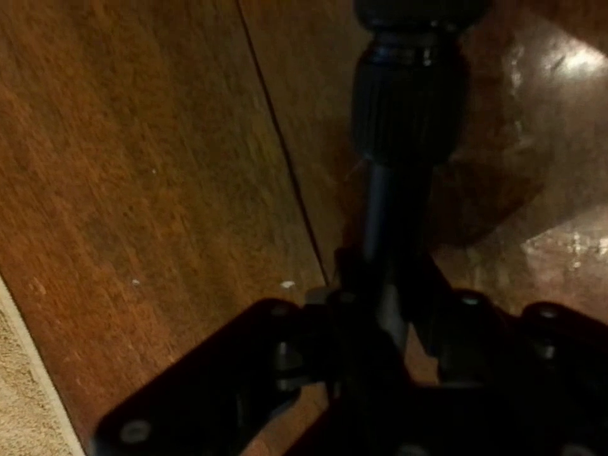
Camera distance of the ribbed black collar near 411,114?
Approximately 12.1 centimeters.
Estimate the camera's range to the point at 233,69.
The depth is 15.5 centimeters.
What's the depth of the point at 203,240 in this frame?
That's 19.0 centimeters.
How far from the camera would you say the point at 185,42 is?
15.5 centimeters, roughly.
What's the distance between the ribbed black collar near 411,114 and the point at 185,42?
About 8.2 centimeters apart.
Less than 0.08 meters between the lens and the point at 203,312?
Nope.
